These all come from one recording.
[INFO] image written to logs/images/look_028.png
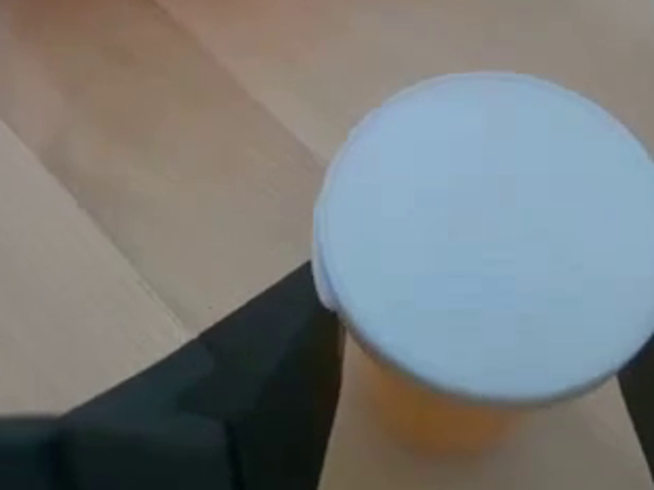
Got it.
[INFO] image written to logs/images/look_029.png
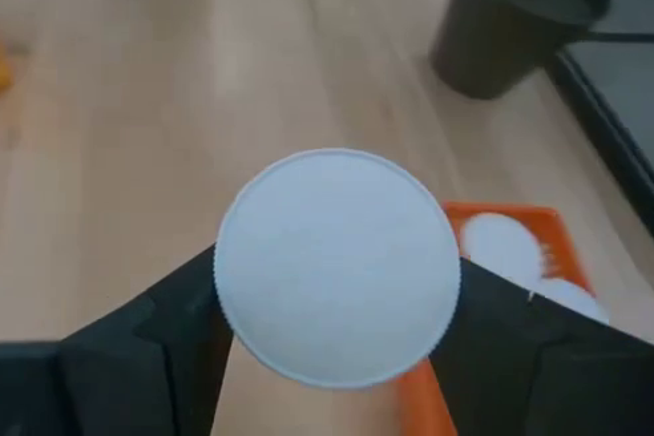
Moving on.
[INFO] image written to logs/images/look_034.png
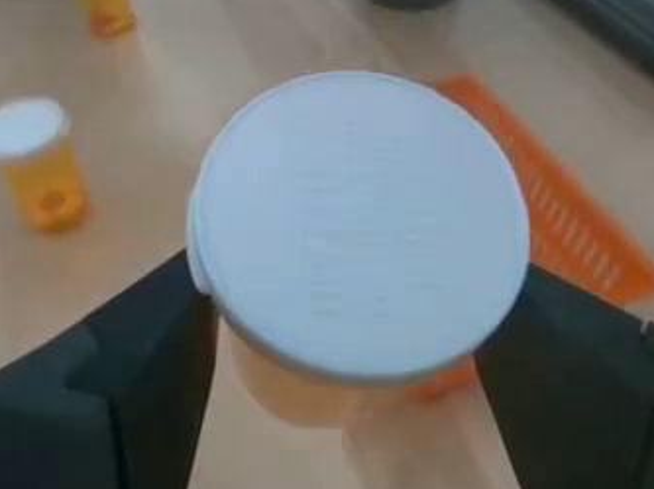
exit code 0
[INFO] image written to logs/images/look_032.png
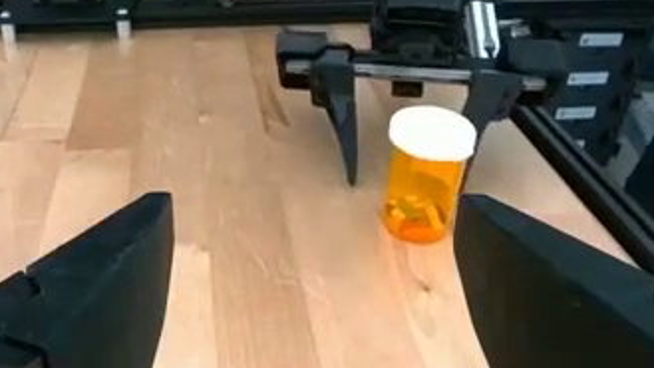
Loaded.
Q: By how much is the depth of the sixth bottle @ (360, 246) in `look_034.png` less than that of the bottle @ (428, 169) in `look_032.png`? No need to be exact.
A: 258 millimeters
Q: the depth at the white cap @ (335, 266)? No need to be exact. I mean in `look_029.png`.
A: 80 millimeters
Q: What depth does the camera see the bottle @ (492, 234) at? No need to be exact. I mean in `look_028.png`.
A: 89 millimeters
